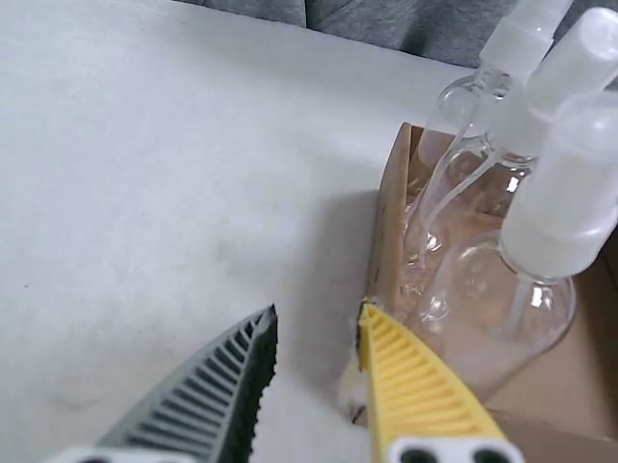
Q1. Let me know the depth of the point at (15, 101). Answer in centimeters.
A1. ~24.7 cm.

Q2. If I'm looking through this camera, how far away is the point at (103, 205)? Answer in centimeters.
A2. ~21.8 cm.

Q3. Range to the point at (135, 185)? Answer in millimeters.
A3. ~229 mm.

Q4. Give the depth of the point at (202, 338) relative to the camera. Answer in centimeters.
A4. ~19.1 cm.

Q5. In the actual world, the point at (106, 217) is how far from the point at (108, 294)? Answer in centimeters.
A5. ~4.2 cm.

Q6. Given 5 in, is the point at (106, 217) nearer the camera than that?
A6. No.

